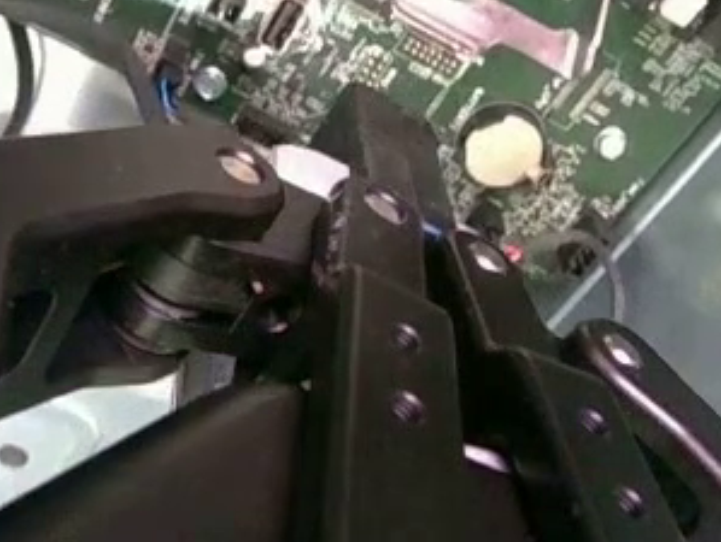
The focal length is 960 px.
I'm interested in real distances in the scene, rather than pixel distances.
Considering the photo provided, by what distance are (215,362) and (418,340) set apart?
1.24 inches

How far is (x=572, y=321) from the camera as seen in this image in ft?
0.873

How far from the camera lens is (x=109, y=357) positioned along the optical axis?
109 mm

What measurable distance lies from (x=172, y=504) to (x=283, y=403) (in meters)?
0.018

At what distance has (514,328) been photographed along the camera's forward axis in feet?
0.402

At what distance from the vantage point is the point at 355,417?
0.082m

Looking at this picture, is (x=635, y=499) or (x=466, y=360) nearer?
(x=635, y=499)

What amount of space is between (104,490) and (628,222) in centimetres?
20.7

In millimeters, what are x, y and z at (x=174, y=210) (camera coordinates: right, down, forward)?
(-21, -7, 106)

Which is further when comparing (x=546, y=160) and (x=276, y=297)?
(x=546, y=160)

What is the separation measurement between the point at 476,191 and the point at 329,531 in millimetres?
190

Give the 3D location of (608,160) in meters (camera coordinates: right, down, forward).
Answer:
(0.064, -0.029, 0.249)

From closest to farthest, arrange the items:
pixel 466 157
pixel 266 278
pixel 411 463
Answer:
pixel 411 463 → pixel 266 278 → pixel 466 157

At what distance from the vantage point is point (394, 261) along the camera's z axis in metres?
0.117

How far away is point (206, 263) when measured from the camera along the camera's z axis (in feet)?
0.365

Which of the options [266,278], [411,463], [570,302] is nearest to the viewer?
[411,463]

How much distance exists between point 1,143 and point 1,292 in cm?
2.4

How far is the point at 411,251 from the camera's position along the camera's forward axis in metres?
0.122

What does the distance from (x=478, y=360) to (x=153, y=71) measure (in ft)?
0.478

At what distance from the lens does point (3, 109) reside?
250 mm

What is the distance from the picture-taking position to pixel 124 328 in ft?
0.369

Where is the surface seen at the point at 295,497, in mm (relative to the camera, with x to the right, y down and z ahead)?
(-5, 18, 79)

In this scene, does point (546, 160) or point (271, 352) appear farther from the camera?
point (546, 160)
